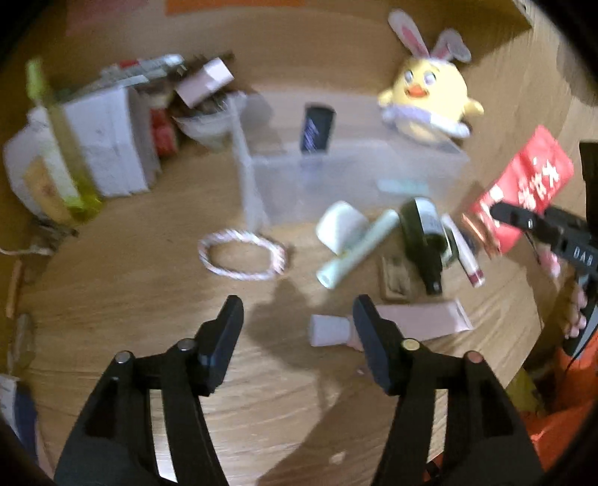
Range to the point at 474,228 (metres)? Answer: 0.170
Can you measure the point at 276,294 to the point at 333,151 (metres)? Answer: 0.114
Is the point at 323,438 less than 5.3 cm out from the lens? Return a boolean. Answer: False
